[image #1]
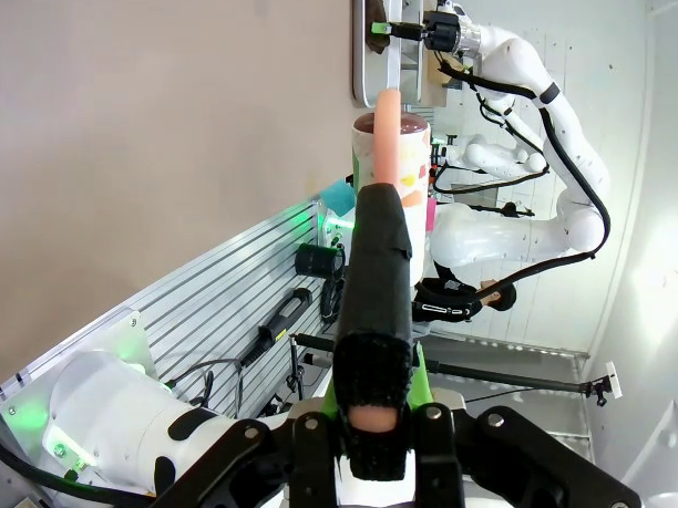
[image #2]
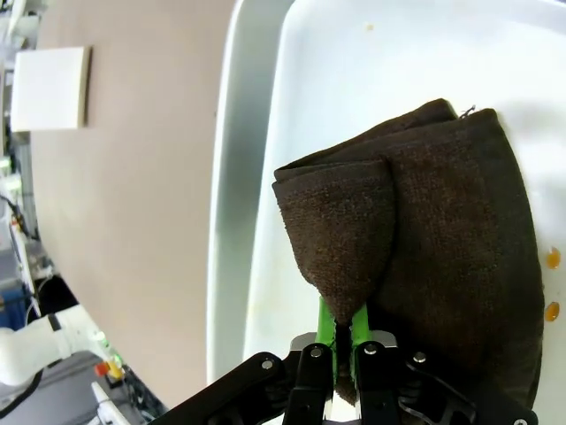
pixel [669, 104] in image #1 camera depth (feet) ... 8
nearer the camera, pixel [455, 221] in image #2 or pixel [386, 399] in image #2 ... pixel [386, 399] in image #2
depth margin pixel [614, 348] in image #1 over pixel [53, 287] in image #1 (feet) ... 10
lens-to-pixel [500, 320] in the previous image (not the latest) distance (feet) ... 14
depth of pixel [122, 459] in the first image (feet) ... 1
